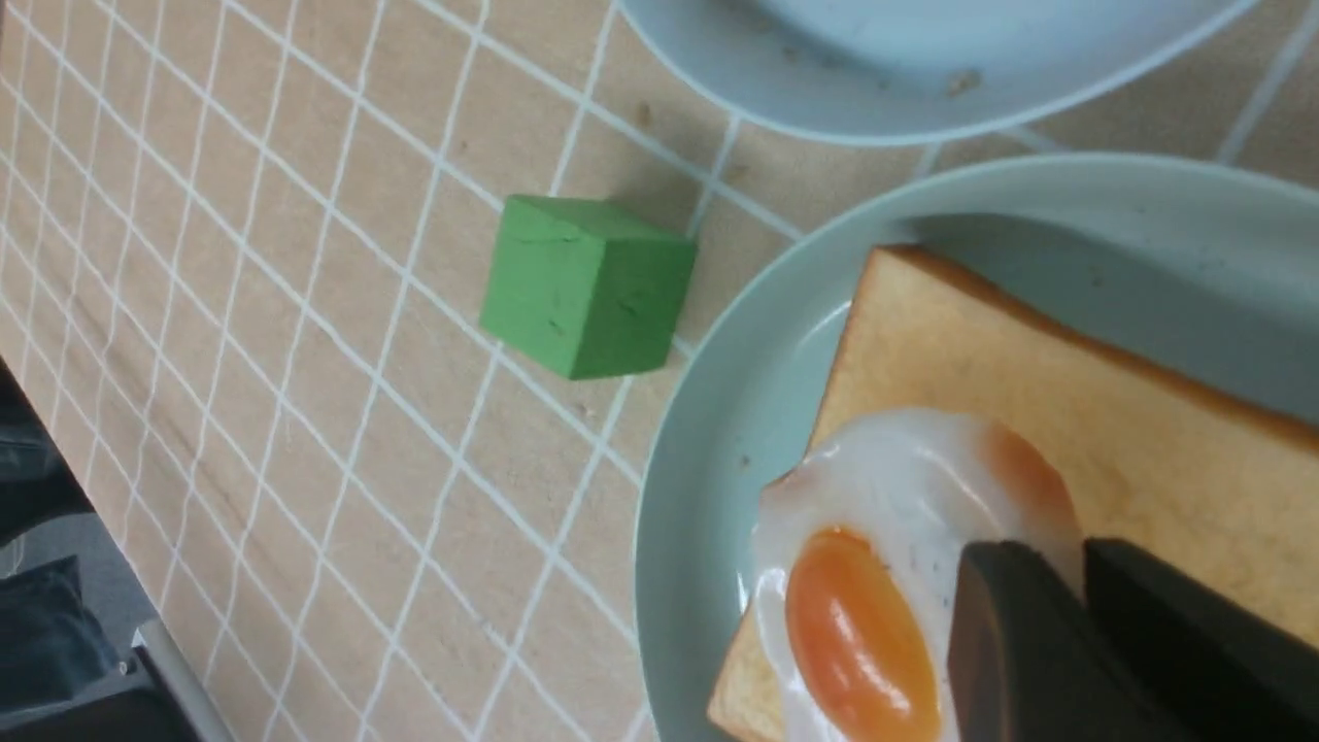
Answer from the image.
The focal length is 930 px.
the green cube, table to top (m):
0.03
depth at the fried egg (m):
0.15
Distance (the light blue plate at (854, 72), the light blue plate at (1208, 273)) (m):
0.08
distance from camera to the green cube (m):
0.21
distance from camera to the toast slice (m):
0.15
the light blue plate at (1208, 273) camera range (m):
0.16
